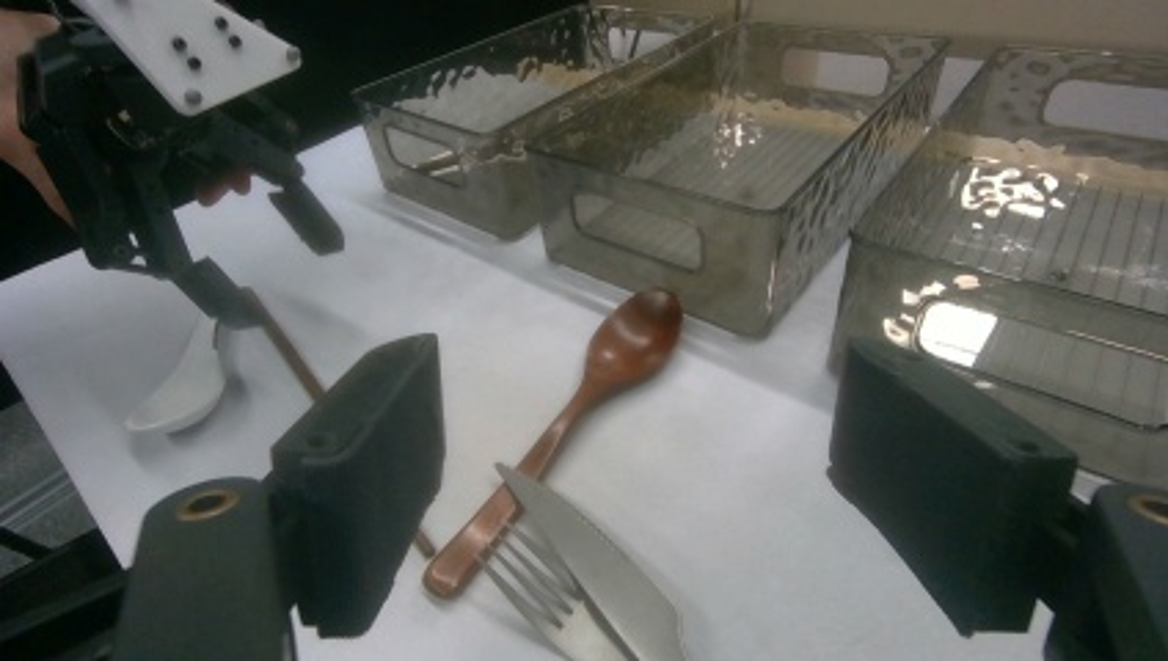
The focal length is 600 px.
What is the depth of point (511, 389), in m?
0.302
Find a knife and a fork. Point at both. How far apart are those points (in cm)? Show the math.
Knife: pixel (629, 601), depth ≈ 20.7 cm
Fork: pixel (541, 588), depth ≈ 22.2 cm
Gap across the image ≈ 3.2 cm
Depth gap = 22.2 - 20.7 = 1.5 cm
Total distance = √(gap across the image² + depth gap²) = √(3.2² + 1.5²) = 3.5 cm
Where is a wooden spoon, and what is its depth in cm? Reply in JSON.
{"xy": [634, 340], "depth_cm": 29.3}
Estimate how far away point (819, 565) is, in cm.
21.8
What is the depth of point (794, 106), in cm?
47.9
